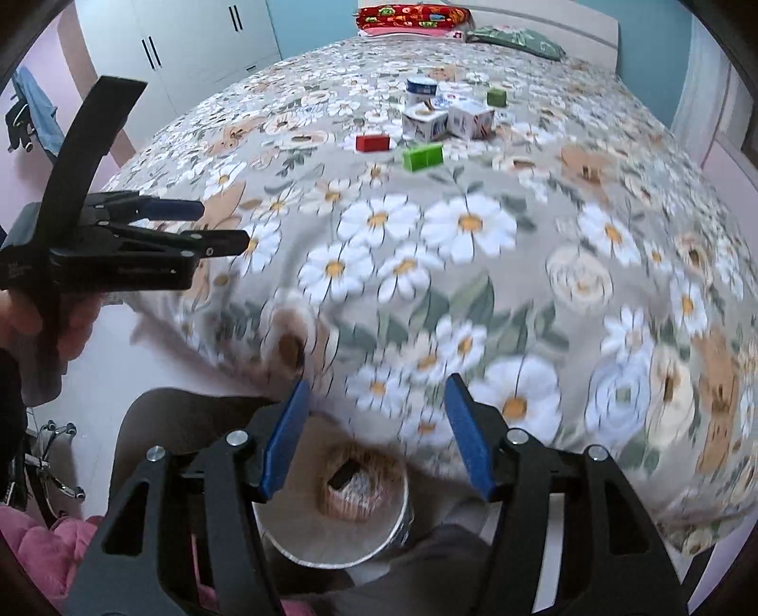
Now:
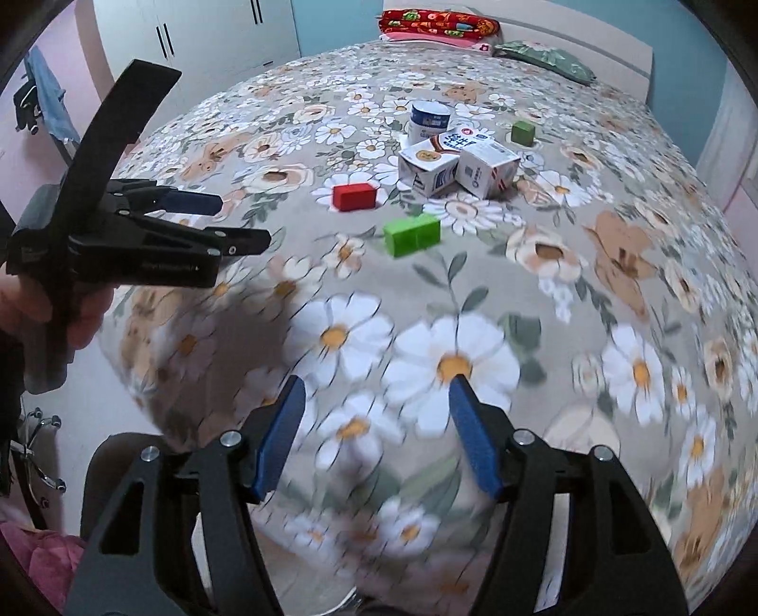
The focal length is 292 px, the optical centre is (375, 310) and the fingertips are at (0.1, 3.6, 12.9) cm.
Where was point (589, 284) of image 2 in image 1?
[558, 180]
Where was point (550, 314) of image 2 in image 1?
[532, 198]
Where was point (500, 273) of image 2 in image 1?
[489, 176]
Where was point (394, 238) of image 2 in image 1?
[411, 157]
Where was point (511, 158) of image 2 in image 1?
[488, 109]
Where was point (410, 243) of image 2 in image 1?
[422, 162]
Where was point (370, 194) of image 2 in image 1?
[385, 140]
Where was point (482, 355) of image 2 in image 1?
[488, 214]
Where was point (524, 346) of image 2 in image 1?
[516, 211]
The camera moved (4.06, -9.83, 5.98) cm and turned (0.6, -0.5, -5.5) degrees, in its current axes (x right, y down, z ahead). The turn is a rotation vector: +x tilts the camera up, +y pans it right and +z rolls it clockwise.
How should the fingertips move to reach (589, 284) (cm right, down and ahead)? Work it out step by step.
In image 1: (558, 180)
Lens distortion: too large to triangulate
Depth ≈ 19.4 cm
Right of the camera ≈ 17.8 cm
Down from the camera ≈ -2.2 cm
From the fingertips = (right, down, depth) − fingertips = (17.8, -2.2, 19.4) − (0.1, 3.6, 12.9) = (17.7, -5.8, 6.5) cm
Between the fingers? no
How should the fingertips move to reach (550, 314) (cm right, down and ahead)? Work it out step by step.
In image 1: (532, 198)
Lens distortion: too large to triangulate
Depth ≈ 18.1 cm
Right of the camera ≈ 12.4 cm
Down from the camera ≈ 0.3 cm
From the fingertips = (right, down, depth) − fingertips = (12.4, 0.3, 18.1) − (0.1, 3.6, 12.9) = (12.3, -3.3, 5.2) cm
Between the fingers? no
